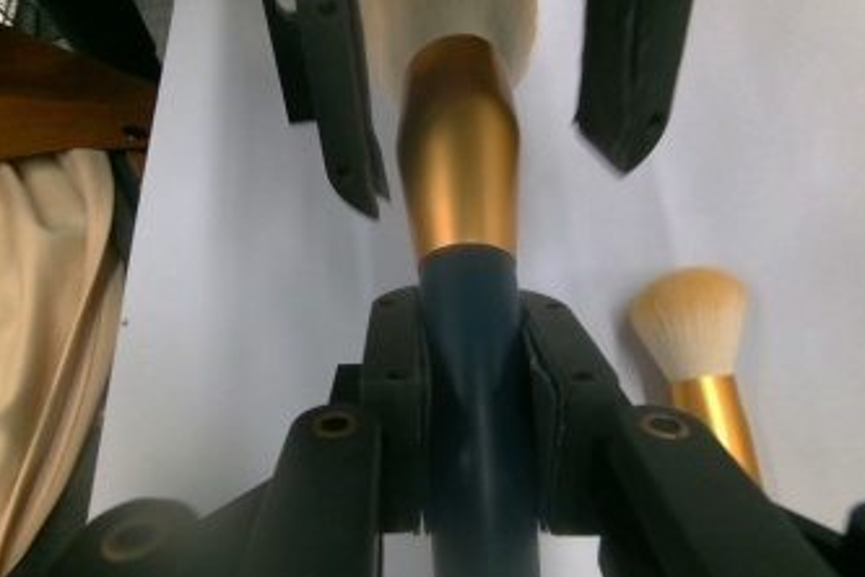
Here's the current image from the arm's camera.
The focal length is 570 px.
Can you tell me if the gold ferrule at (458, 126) is too wide for a gripper that opens to 1.8 in?
1) Yes
2) No

2

Given the gold ferrule, is the makeup brush at (689, 307) left or right of it in the image?
1) left
2) right

2

To get the large brush at (448, 35) over to the makeup brush at (689, 307), would it have to go right or left in the image?
1) left
2) right

2

If a person carried the large brush at (448, 35) to the makeup brush at (689, 307), would they be moving it farther from the camera or closer to the camera?
1) farther
2) closer

1

The makeup brush at (689, 307) doesn't move, so does the gold ferrule have to travel farther from the camera or closer to the camera to get to it?
1) closer
2) farther

2

To get the large brush at (448, 35) to the gold ferrule, which way does it have to go in the frame: down or up?
1) up
2) down

2

To get the gold ferrule to the makeup brush at (689, 307), which way does it have to go in the frame: down or up?
1) up
2) down

2

